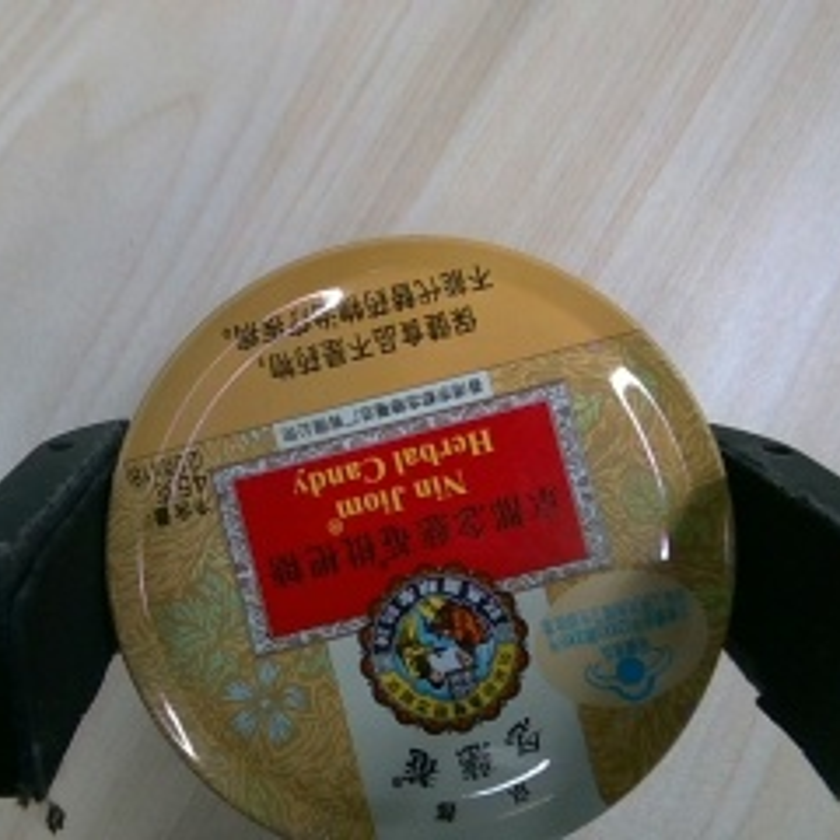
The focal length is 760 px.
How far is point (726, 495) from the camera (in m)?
0.082
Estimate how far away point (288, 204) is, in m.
0.151
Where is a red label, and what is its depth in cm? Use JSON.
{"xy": [449, 495], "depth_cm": 8.0}
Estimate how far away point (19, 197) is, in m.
0.150
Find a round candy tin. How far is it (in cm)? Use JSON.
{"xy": [418, 540], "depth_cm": 8.0}
